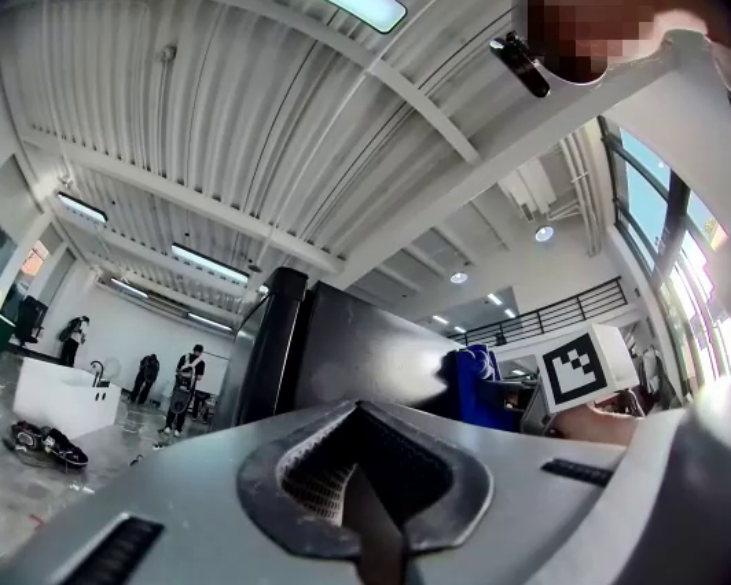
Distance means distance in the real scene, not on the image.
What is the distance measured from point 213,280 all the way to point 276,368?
425.6cm

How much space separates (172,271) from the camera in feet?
9.883

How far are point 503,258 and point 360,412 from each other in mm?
6755

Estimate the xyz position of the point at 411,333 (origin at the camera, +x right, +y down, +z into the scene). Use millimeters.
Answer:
(58, 51, 257)

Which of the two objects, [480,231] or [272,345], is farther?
[480,231]

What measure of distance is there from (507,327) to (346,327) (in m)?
7.009

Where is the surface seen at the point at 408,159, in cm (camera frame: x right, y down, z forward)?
(37.4, -113.1, 160.2)

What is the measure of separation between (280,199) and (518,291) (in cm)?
614.2

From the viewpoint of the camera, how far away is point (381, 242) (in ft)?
7.141

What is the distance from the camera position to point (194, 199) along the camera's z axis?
1.802m

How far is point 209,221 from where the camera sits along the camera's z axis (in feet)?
7.395

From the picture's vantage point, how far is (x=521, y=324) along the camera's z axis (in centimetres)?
530.9

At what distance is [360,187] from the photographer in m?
1.869

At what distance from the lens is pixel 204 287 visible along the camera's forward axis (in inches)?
141.84

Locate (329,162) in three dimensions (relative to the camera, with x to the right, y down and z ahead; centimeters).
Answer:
(-31.2, -115.4, 166.6)

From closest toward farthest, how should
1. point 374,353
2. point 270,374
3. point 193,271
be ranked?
point 270,374
point 374,353
point 193,271

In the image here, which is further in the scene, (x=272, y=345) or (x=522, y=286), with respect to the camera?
(x=522, y=286)

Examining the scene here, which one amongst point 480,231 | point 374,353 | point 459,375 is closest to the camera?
point 374,353

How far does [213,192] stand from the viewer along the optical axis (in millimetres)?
1884

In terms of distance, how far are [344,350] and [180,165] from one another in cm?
272.0

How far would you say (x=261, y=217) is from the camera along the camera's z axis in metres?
2.221

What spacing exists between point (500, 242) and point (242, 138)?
558.2 cm

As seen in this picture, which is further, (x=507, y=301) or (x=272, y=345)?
(x=507, y=301)
